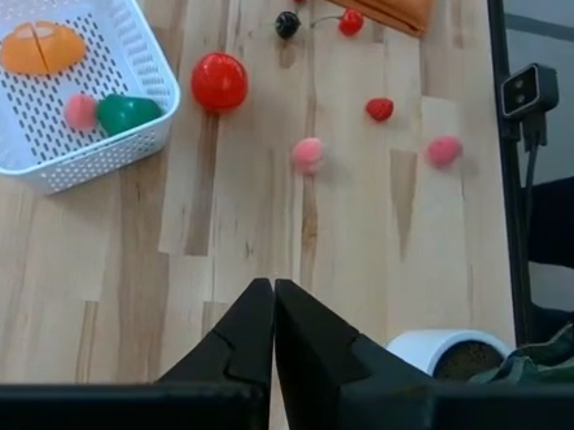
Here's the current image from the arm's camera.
For a viewer looking at a mirror reflection of this photo, which item sits on the right-hand side, the red ball at 219,74 or the small pink ball at 80,106?
[A] the small pink ball [B] the red ball
A
In a selfie-style mirrored version of this photo, is the small pink ball at 80,106 on the right side?
[A] no [B] yes
B
